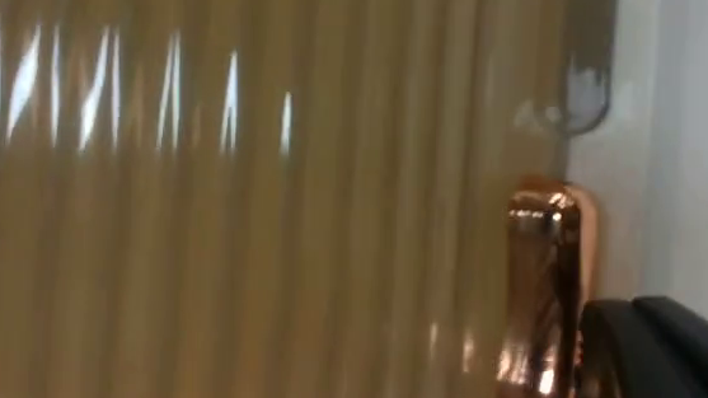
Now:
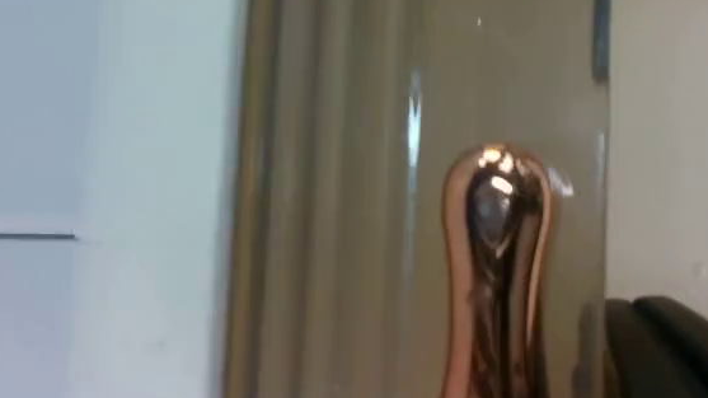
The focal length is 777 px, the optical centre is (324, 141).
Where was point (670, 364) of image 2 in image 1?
on the gripper
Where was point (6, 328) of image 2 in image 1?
out of view
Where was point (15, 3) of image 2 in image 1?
out of view
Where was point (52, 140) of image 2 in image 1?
out of view
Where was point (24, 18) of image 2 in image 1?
out of view
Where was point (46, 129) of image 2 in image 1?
out of view
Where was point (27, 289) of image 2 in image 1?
out of view
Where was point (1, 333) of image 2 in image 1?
out of view
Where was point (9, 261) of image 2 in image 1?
out of view
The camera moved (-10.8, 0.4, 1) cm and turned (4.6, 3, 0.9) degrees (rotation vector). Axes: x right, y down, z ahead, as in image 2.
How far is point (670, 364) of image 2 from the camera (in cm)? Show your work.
Same point in image 1: it moves with the camera, so can't triangulate
Depth by eye ≈ 11.8 cm
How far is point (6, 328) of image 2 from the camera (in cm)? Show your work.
Same point in image 1: out of view, so can't triangulate
Depth by eye ≈ 39.1 cm
